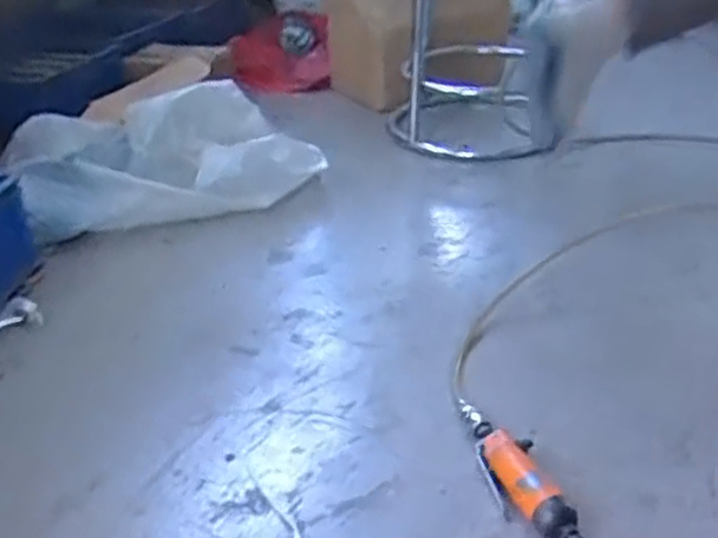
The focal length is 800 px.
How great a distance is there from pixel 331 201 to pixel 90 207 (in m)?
0.392

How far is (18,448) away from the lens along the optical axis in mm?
876

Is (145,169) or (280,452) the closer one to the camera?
(280,452)

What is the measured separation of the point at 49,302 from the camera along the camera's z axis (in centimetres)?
114.8

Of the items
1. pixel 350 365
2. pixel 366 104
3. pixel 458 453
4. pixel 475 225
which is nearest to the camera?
pixel 458 453

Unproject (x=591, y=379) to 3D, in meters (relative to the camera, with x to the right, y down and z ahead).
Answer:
(0.279, 0.133, 0.941)

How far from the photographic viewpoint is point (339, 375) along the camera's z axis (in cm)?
97.6

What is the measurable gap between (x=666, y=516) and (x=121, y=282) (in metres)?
0.814

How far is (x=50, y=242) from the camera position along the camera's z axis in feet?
4.199

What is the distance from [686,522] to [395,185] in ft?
2.852

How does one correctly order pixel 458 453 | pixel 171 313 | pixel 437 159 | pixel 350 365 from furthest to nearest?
pixel 437 159
pixel 171 313
pixel 350 365
pixel 458 453

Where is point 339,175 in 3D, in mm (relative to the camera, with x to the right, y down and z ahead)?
(-34, -166, 1427)

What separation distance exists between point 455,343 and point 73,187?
68.9cm

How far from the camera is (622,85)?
1477 mm

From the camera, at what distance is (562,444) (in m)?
0.827

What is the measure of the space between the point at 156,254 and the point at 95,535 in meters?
0.575

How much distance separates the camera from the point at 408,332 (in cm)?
105.4

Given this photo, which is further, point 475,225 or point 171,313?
point 475,225

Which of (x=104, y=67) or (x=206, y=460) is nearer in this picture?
(x=206, y=460)

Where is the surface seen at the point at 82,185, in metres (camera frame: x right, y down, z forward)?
(-0.447, -0.133, 1.315)

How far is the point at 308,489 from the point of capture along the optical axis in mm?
808

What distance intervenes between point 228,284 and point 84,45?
107.5 centimetres

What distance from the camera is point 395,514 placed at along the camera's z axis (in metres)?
0.769
